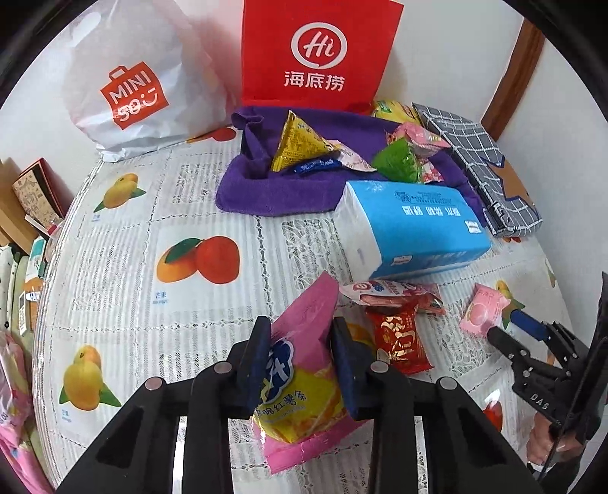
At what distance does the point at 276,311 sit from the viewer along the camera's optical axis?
188 millimetres

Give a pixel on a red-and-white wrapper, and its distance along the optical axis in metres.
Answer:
[391,295], 0.173 metres

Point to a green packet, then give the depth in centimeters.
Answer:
(399, 160), 25.6 centimeters

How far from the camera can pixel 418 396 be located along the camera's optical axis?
64 millimetres

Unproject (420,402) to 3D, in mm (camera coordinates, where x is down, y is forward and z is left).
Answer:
(47, 61, -41)

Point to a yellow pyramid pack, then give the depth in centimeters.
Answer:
[300,143], 23.1 centimeters

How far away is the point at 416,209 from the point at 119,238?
305mm

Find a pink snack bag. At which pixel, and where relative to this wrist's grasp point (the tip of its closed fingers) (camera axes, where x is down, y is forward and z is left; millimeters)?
(300,380), offset (16, -37, -1)

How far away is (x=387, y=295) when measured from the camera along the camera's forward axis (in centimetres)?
17.3

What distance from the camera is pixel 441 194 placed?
8.08 inches

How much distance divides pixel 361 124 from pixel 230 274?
13.27 inches

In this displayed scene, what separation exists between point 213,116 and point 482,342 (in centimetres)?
47.5

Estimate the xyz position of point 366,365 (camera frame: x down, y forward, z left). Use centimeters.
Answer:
(3.8, 7.9, -2.5)

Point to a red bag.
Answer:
(319,53)

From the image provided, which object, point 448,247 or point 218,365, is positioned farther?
point 448,247

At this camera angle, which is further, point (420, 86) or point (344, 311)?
point (420, 86)

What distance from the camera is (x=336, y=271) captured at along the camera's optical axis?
213 mm

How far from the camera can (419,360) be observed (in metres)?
0.157

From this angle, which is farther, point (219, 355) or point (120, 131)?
point (120, 131)

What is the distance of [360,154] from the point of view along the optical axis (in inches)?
12.58

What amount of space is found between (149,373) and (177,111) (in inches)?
12.80

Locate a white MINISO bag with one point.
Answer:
[137,80]

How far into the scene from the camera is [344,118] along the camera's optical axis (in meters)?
0.337
